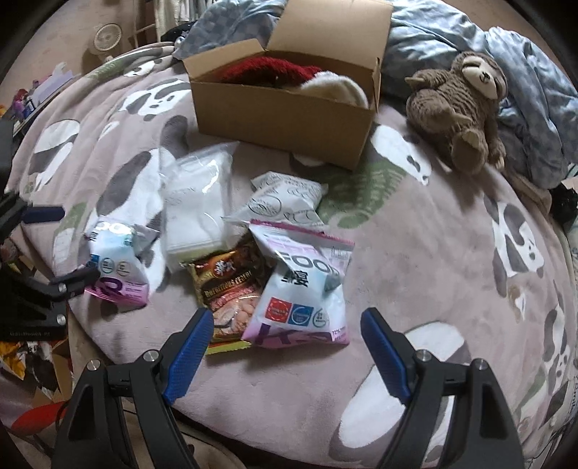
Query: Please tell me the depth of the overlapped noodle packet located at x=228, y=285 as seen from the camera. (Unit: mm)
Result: 195
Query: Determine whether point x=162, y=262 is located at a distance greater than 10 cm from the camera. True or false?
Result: True.
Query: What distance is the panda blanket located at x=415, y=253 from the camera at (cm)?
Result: 22.1
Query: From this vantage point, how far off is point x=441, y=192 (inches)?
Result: 10.7
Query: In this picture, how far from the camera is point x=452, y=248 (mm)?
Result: 233
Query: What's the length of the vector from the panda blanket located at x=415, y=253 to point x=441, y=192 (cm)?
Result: 13.7
